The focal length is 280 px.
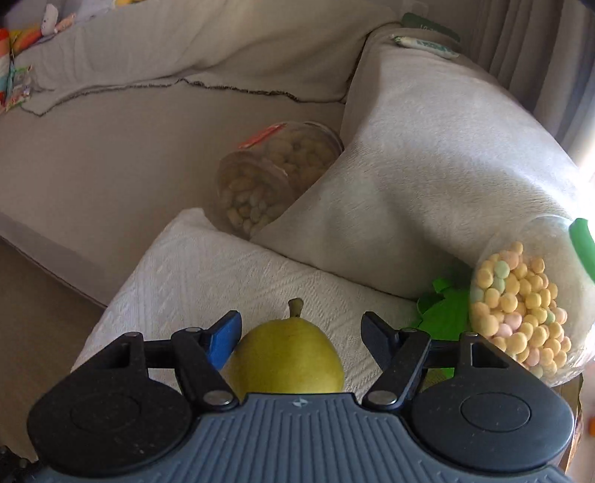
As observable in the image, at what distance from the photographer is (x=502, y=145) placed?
0.423ft

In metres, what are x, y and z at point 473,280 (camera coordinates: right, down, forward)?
(0.085, 0.018, 0.114)

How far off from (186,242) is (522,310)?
231 millimetres

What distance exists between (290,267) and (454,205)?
126 millimetres

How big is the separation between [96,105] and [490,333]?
2.829ft

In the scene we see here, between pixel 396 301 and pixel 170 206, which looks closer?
pixel 396 301

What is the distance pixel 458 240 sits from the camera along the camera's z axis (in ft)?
0.435

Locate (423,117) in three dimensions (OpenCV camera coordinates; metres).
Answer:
(0.070, -0.071, 0.134)

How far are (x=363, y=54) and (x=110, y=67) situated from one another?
2.650 ft

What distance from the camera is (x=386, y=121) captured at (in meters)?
0.131

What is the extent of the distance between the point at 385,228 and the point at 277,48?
25.06 inches

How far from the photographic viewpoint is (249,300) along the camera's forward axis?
0.191 m

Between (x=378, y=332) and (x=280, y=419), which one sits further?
(x=378, y=332)

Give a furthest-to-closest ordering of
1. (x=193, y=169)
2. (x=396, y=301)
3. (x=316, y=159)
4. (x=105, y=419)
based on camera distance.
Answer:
(x=193, y=169)
(x=316, y=159)
(x=396, y=301)
(x=105, y=419)

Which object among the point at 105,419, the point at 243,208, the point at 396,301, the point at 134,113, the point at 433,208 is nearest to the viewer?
the point at 105,419

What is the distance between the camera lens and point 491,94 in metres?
0.217

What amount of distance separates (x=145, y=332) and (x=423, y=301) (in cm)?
19.9

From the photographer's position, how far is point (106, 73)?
0.652 metres

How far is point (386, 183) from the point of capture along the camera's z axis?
0.136 meters

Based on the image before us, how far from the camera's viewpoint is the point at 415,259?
161mm

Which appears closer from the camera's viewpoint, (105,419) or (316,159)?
(105,419)

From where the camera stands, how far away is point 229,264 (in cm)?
20.7

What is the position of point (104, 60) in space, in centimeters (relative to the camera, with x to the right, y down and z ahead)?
(-66.8, -63.5, 63.0)
